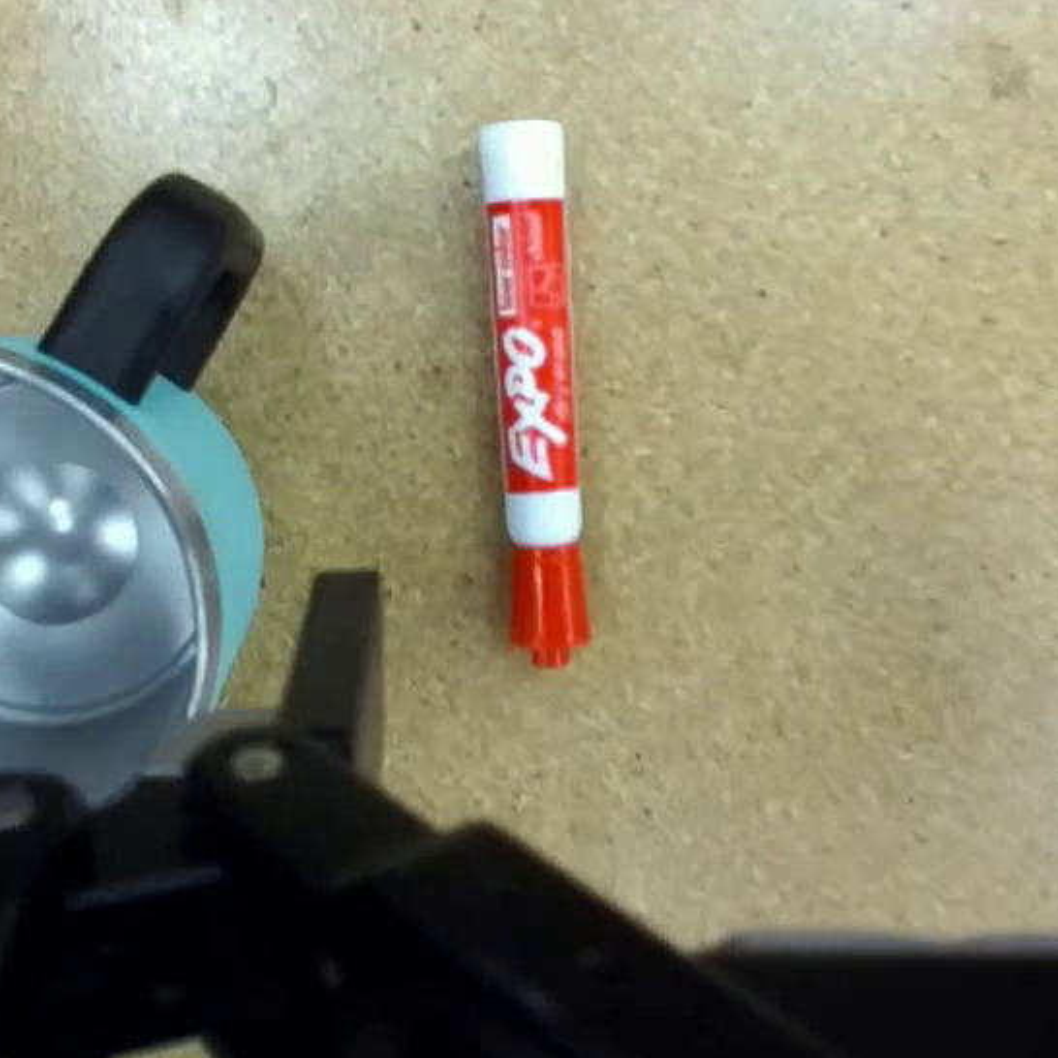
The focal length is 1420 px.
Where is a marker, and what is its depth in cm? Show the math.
Position in the image: (535, 349)
Endpoints: (519, 120), (553, 667)
Size in the image = sqrt((553 - 519)^2 + (667 - 120)^2) = 548 px
Actual size: about 12.1 cm
Depth = focal length * actual size / size in the image = 1420 * 12.1 / 548 = 31.4 cm
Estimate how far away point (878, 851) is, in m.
0.344
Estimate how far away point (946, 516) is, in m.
0.339
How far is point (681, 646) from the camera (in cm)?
33.5
